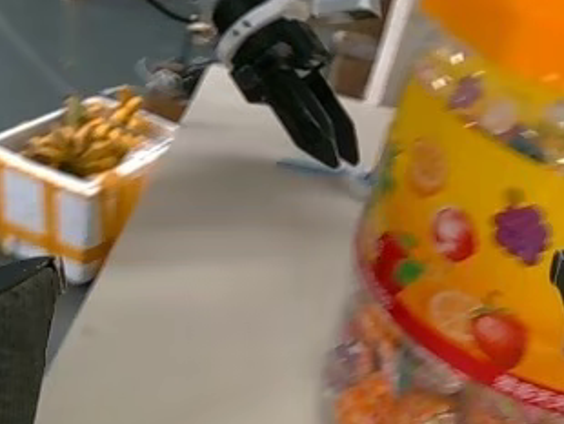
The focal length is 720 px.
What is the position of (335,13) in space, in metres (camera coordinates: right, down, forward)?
(0.034, -0.128, 0.466)

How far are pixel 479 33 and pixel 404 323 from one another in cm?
9.8

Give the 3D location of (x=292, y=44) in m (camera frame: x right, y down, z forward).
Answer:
(0.006, -0.106, 0.458)

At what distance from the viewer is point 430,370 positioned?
9.61 inches

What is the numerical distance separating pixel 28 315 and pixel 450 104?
0.521 feet

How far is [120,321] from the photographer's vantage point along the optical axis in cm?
34.1

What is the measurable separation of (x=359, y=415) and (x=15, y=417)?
0.720 feet

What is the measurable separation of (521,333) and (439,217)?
43 millimetres

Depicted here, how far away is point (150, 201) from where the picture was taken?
0.44 meters

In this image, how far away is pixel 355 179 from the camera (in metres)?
0.51

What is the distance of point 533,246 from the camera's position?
0.21 m

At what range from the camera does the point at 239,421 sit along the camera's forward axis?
0.30 m

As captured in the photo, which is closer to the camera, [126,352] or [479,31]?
[479,31]

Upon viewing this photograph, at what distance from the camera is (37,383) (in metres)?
0.09

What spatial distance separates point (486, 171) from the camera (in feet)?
0.69

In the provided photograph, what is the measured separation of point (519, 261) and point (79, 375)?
0.19 meters

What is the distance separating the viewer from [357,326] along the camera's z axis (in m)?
0.28

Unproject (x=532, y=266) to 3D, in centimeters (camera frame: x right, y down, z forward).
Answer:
(7.2, 1.6, 20.8)

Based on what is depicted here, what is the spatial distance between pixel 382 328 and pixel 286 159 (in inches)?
10.95
